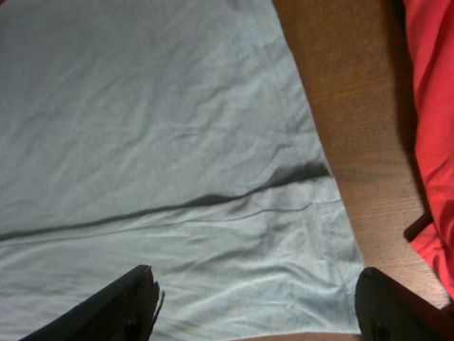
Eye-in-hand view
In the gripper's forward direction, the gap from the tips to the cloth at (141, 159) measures 0.17 m.
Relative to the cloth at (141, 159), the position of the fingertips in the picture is lower.
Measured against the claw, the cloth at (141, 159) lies left.
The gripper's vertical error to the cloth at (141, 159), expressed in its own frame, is 0.03 m down.
